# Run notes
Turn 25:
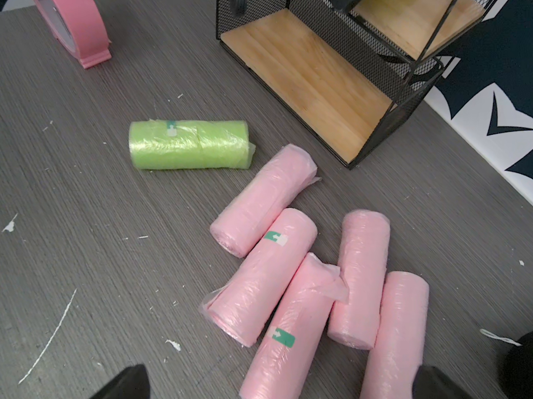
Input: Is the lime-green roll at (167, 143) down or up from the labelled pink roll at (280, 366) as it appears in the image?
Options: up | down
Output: up
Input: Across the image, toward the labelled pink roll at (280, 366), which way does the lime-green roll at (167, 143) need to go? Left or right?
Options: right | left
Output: right
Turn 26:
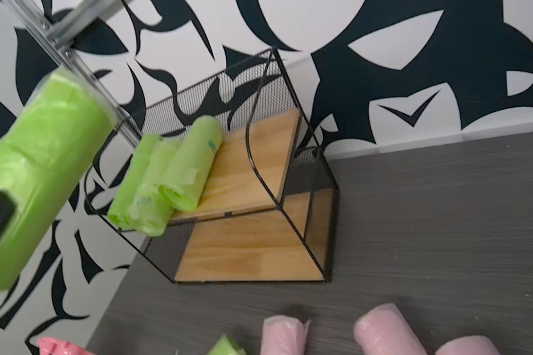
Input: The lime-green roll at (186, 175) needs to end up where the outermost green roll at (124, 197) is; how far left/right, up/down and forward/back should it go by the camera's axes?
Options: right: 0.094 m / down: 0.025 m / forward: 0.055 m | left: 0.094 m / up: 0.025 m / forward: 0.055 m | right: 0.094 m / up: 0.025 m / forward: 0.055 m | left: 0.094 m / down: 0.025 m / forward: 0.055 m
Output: left: 0.094 m / down: 0.025 m / forward: 0.055 m
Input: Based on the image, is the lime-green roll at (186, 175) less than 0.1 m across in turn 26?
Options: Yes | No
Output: Yes
